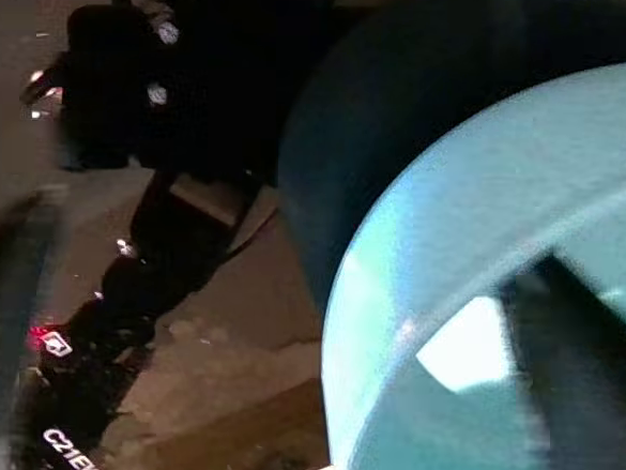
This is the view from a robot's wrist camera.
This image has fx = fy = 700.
Input: What's the depth to the spot at (75, 184) in millimetres? Digits only.
Output: 135
Input: What's the depth to the spot at (407, 140) in millimetres? Digits only.
Output: 141
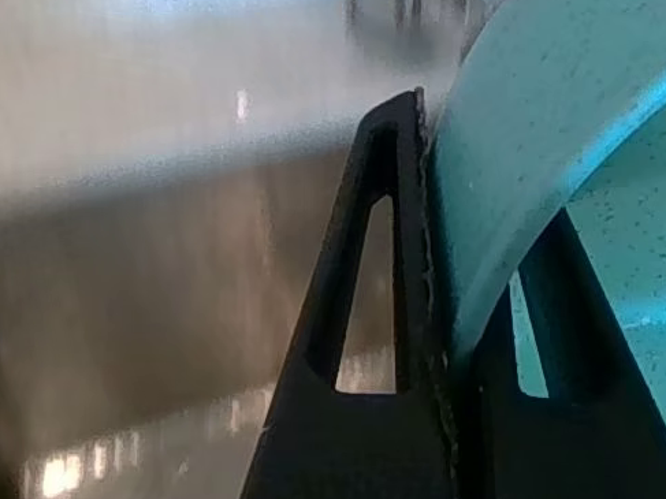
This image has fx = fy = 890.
Input: What's the depth to the spot at (272, 45) in millimetres? Digits only.
Output: 439
Input: What's the depth to the spot at (25, 19) in millimetres? Digits only.
Output: 400
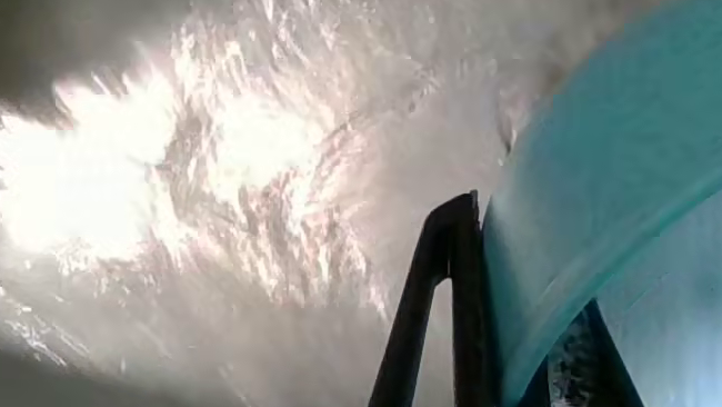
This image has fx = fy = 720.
Input: What's the depth to the spot at (304, 355) in millimetres? Digits only.
Output: 336
Input: What's the depth to the spot at (74, 290) in millimetres? Digits only.
Output: 308
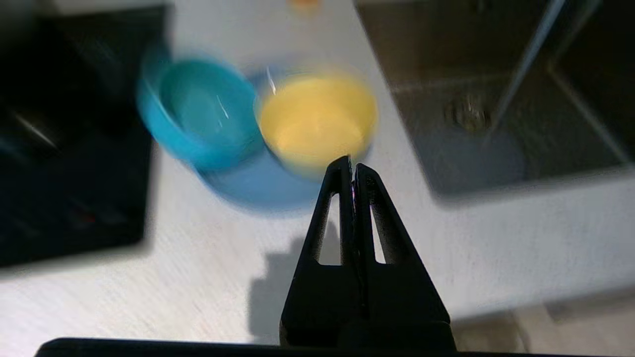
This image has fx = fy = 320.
Input: What's the depth to the spot at (336, 135) in millimetres? Digits only.
Output: 356
Input: What's the depth to the spot at (158, 223) in millimetres? Digits only.
Output: 322
